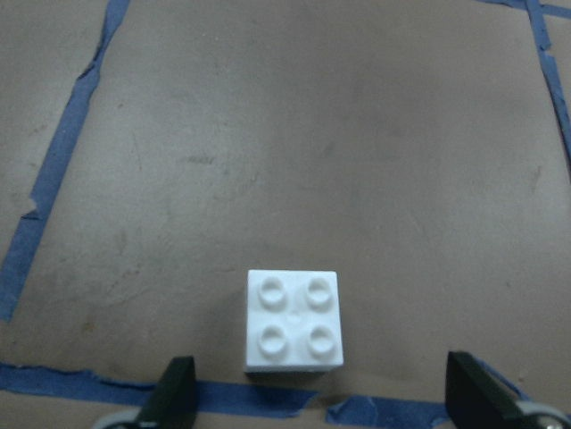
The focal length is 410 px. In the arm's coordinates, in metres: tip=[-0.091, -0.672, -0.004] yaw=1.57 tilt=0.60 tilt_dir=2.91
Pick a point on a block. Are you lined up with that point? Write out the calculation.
Block: at (294, 322)
Going straight down, the gripper lands at: (317, 364)
Error right in the image: about -0.014 m
Error up in the image: about 0.010 m
Image right, in the arm's axes = (cos(yaw), sin(yaw)) = (cos(1.57), sin(1.57)) = (0.001, 1.000)
Image up, in the arm's axes = (-sin(yaw), cos(yaw)) = (-1.000, 0.001)
Move = error right * image right + error up * image up = -0.014 * (0.001, 1.000) + 0.010 * (-1.000, 0.001) = (-0.010, -0.014) m
Goal = tip + move = (-0.091, -0.672) + (-0.010, -0.014) = (-0.101, -0.686) m
Distance to move = sqrt((-0.010)^2 + (-0.014)^2) = 0.017 m
Lined up (within 0.02 m)? 0.017 < 0.02, so yes
